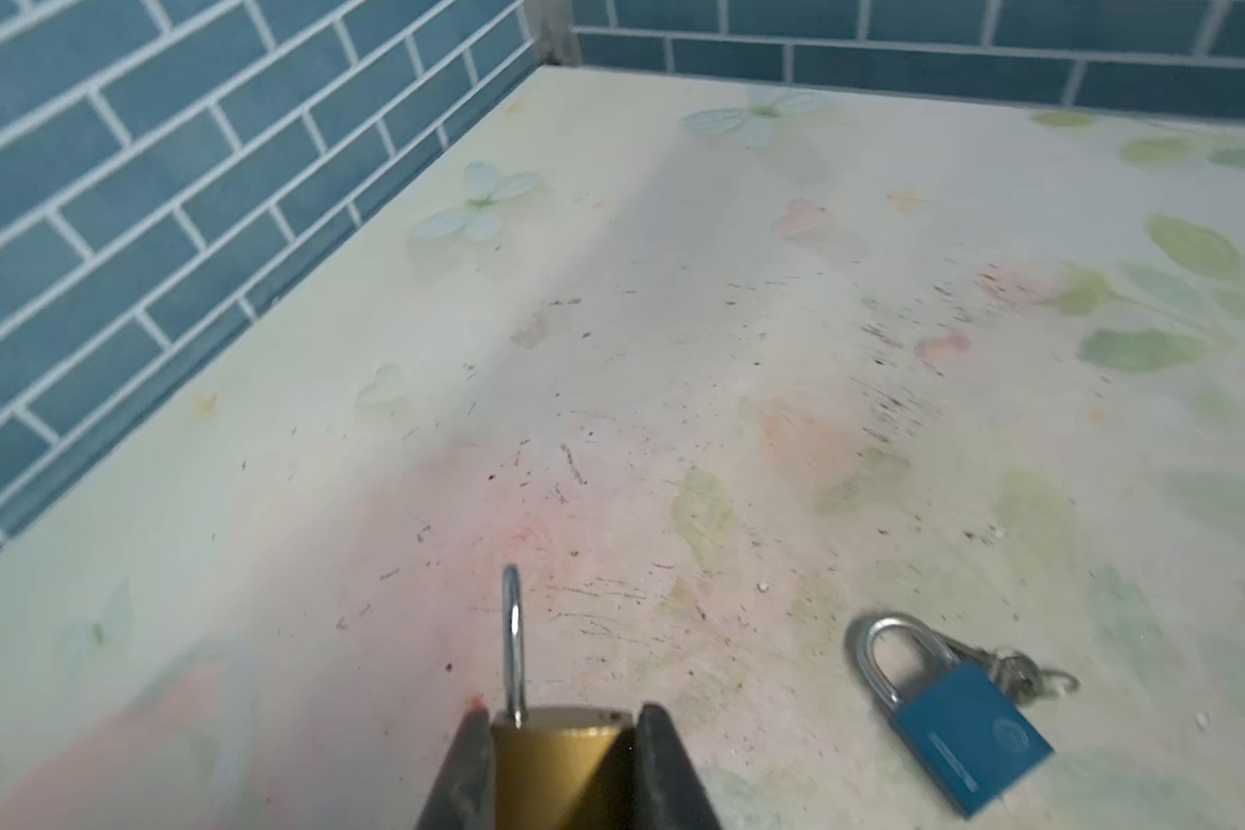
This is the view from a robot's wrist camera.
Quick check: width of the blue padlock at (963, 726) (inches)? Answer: roughly 1.5 in
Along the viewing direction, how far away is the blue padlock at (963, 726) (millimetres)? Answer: Depth: 224 mm.
